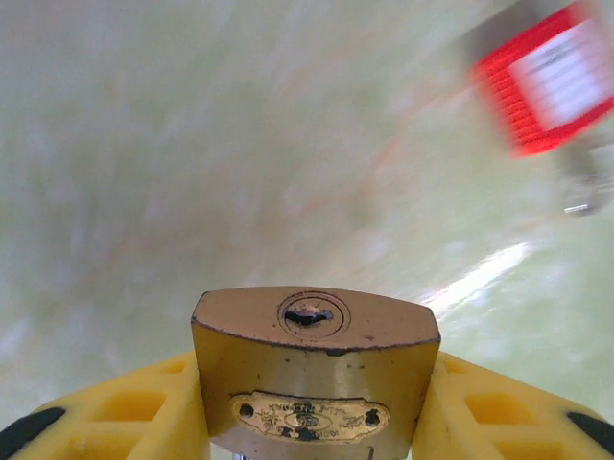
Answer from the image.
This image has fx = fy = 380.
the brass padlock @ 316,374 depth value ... 69 millimetres
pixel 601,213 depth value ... 174 millimetres
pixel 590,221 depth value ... 174 millimetres
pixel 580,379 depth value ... 180 millimetres
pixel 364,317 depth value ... 75 millimetres
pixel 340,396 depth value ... 70 millimetres
